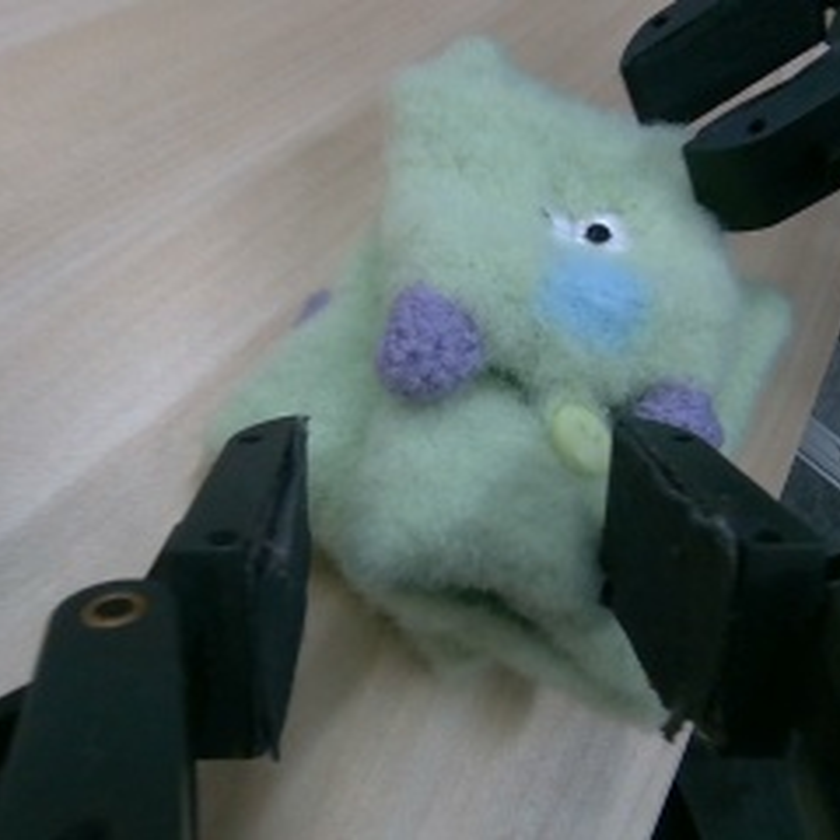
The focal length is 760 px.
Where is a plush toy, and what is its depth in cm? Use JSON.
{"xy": [526, 383], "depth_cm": 11.5}
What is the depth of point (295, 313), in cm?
15.1
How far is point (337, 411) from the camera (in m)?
0.12
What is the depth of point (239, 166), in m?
0.16
